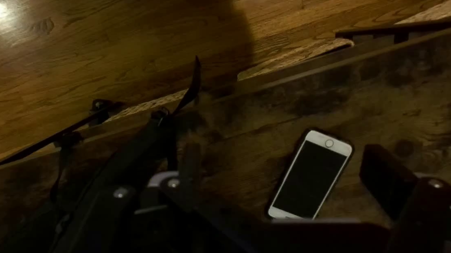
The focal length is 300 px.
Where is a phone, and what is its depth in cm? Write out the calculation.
Location: (310, 175)
Edges: (286, 168), (330, 191)
Size in the image = √((330 - 286)² + (191 - 168)²) = 50 px
Actual size ≈ 6.8 cm
Depth = focal length · actual size / size in the image = 300 · 6.8 / 50 = 40.8 cm
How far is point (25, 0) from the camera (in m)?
1.078
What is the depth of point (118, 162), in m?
0.342
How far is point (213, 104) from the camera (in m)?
0.384
